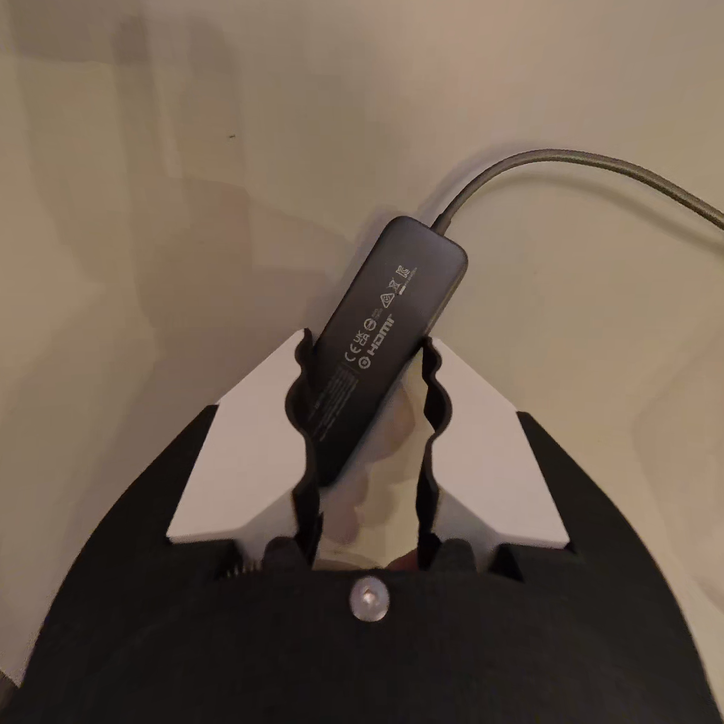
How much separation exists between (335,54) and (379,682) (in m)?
0.21

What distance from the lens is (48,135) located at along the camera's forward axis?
0.15 metres

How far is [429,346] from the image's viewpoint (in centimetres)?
12.4

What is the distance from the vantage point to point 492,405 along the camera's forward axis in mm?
93

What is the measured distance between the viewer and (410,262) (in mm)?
142

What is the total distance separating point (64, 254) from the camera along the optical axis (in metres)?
0.15

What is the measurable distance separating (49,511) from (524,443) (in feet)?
0.67

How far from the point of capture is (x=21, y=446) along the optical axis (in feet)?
0.51

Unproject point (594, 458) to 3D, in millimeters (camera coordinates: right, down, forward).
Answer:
(112, 47, 157)

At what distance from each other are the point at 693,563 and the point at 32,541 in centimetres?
31.7

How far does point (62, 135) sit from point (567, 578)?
0.768 ft

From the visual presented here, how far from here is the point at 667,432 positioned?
0.16 m

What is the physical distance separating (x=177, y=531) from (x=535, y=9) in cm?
23.4

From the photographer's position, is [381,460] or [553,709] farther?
[381,460]

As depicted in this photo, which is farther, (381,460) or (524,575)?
(381,460)

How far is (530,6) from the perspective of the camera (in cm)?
15.0

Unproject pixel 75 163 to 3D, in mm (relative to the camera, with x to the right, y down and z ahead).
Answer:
(-126, -86, 152)

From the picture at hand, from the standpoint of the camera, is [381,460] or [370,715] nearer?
[370,715]

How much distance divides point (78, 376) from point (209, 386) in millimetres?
58

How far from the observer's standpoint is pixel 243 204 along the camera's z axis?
153 mm

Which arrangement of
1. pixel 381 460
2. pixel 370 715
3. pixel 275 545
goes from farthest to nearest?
pixel 381 460
pixel 275 545
pixel 370 715

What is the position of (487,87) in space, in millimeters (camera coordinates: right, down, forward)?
(56, -122, 151)

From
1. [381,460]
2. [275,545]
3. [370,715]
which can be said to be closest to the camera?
[370,715]
